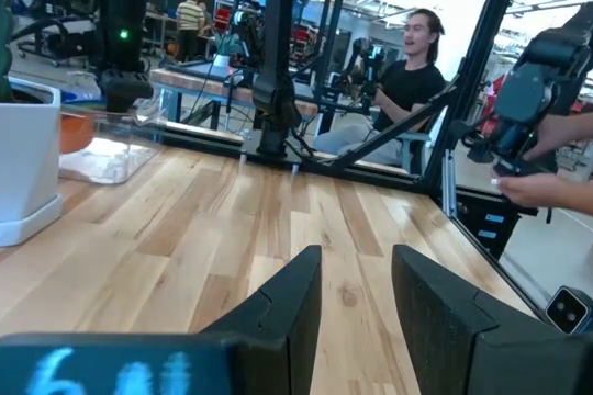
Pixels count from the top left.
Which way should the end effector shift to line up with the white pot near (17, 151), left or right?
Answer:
Left
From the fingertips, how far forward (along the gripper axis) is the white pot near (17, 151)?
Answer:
21.3 cm
